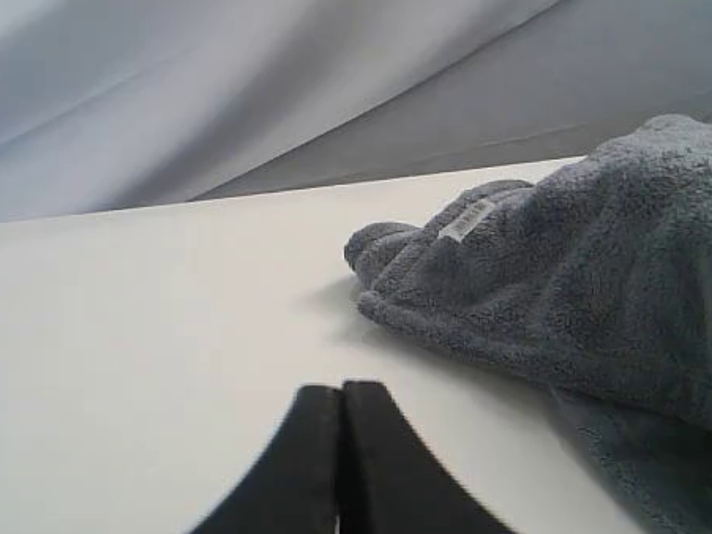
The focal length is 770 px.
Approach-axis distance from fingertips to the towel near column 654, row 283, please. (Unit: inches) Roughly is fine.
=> 8 inches.
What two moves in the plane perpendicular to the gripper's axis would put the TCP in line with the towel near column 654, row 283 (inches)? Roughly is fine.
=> 5 inches right, 2 inches down.
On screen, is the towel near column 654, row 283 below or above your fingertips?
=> Above.
